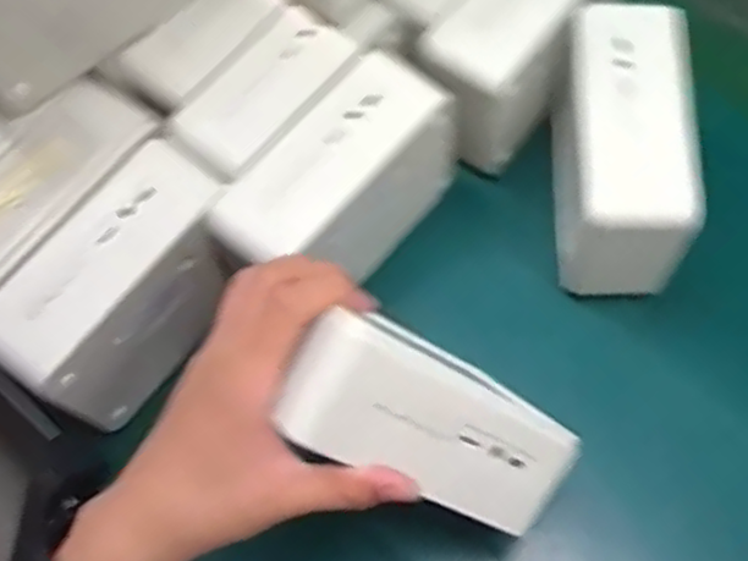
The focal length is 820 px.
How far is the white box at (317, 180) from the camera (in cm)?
47.6
